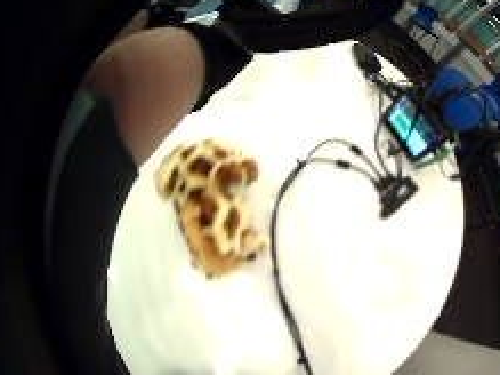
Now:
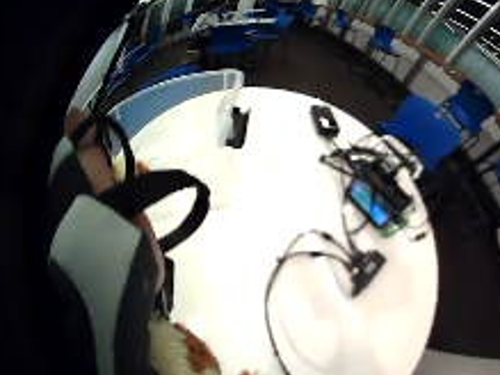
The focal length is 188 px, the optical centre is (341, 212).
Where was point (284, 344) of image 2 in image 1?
[287, 260]
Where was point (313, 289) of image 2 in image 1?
[336, 198]
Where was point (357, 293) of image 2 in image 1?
[383, 216]
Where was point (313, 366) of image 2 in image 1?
[317, 297]
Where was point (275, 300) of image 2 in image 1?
[286, 205]
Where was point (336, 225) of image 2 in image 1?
[368, 144]
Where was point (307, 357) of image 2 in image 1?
[311, 284]
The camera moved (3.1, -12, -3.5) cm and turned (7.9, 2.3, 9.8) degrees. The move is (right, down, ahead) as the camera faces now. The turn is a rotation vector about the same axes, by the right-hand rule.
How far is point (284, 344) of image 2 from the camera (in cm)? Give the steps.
Same point in image 1: (287, 260)
Lens distortion: too large to triangulate
Depth ≈ 26.9 cm
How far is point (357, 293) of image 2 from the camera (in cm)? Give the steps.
Same point in image 1: (383, 216)
Lens distortion: too large to triangulate
Depth ≈ 33.7 cm
